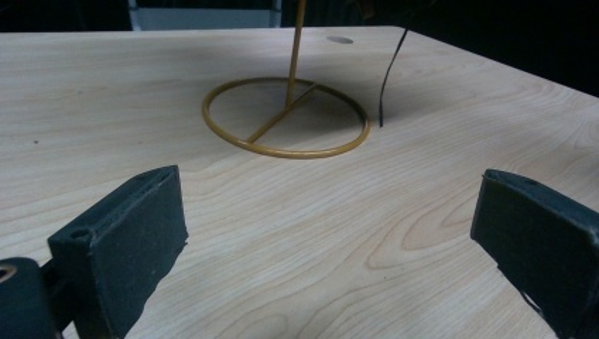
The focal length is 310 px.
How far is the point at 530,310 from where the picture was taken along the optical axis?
0.522 feet

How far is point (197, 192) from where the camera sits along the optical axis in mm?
201

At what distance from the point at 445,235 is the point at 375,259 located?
5.6 centimetres

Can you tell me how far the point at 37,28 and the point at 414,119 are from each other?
1.798 meters

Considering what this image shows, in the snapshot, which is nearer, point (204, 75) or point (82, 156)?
point (82, 156)

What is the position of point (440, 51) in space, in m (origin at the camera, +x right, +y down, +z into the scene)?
(0.271, -0.229, 0.590)

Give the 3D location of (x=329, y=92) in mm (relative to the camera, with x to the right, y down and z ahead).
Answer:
(36, -91, 362)

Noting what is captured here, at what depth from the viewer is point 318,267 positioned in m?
0.165

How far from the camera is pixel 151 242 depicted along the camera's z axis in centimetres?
7.4

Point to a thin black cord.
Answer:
(380, 115)

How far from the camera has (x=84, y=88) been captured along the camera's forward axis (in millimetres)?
302

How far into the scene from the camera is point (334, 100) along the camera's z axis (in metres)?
0.348

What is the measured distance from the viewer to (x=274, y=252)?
17.0cm

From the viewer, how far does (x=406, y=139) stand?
0.295 meters

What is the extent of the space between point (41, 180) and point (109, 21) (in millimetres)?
1704

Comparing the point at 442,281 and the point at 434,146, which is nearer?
the point at 442,281

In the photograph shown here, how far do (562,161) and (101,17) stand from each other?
1.888m

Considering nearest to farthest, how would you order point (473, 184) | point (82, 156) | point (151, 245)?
1. point (151, 245)
2. point (82, 156)
3. point (473, 184)
